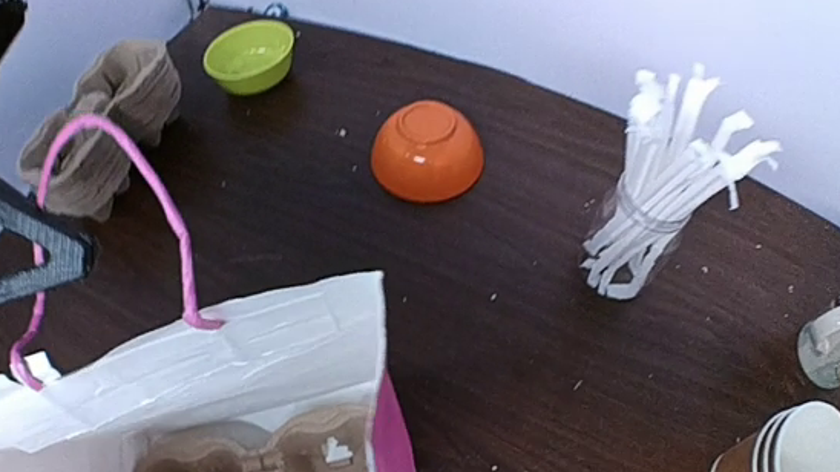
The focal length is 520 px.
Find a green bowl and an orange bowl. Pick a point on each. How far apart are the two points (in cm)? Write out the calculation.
Green bowl: at (250, 57), depth ≈ 60.5 cm
Orange bowl: at (426, 157), depth ≈ 47.8 cm
Difference in the image plane ≈ 28.1 cm
Depth difference = 60.5 − 47.8 = 12.7 cm
Distance = √(difference in the image plane² + depth difference²) = √(28.1² + 12.7²) = 30.8 cm
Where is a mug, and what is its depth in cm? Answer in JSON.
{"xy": [836, 344], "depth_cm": 35.2}
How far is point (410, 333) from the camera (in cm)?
45.2
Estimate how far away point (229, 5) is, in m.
0.71
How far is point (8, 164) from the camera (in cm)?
56.3
